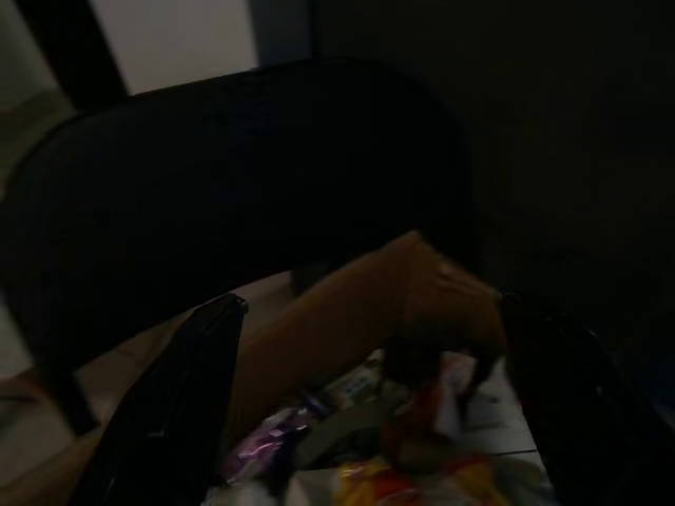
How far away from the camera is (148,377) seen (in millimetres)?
78

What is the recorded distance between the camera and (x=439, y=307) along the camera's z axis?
1.397 feet

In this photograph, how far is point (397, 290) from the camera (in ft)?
1.382

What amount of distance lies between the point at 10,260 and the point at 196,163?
153 mm

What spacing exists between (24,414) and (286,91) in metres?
0.907

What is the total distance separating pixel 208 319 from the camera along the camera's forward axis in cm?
9.1

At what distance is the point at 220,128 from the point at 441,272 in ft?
0.765

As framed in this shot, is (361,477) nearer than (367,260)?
Yes

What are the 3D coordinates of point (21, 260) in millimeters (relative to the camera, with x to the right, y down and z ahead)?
(-237, 8, 312)

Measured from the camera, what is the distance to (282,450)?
14.37 inches

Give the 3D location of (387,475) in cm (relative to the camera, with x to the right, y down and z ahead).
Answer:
(2.9, 14.3, 26.8)

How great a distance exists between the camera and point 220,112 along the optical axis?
1.098 ft

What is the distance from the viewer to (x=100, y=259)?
0.329 meters

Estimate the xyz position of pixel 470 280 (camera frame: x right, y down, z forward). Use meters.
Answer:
(0.117, 0.028, 0.388)

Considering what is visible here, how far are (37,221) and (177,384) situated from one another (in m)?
0.310

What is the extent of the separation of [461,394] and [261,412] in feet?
0.565

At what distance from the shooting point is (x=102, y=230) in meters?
0.324

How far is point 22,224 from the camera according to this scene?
0.309 m

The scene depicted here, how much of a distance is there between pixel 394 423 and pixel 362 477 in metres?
0.057
